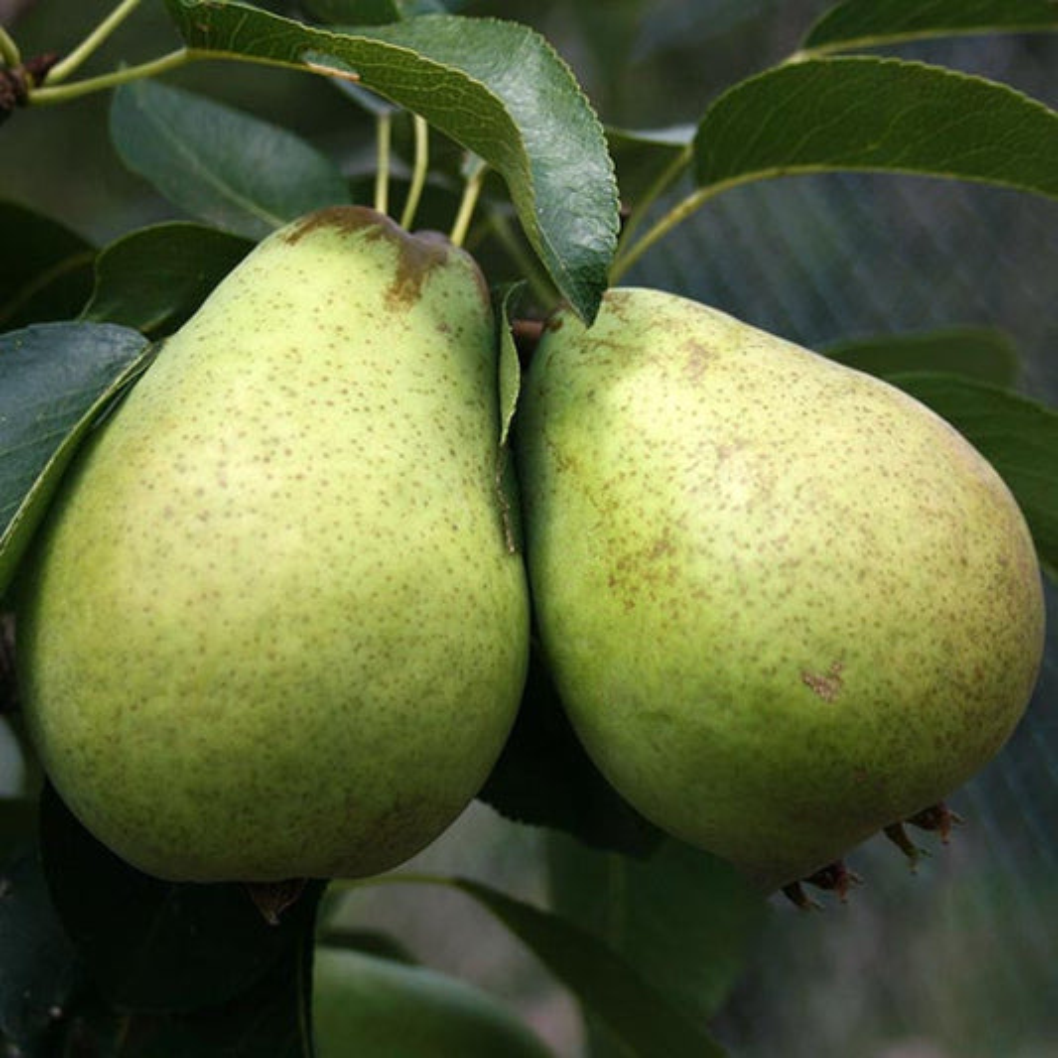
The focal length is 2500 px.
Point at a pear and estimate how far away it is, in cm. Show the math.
Location: (286, 570)
Edges: (197, 880), (382, 219)
Size in the image = √((382 − 197)² + (880 − 219)²) = 686 px
Real size ≈ 9.5 cm
Distance = focal length × real size / size in the image = 2500 × 9.5 / 686 = 34.6 cm
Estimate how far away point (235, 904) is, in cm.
40.3
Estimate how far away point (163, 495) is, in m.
0.343
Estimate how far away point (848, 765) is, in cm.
34.8
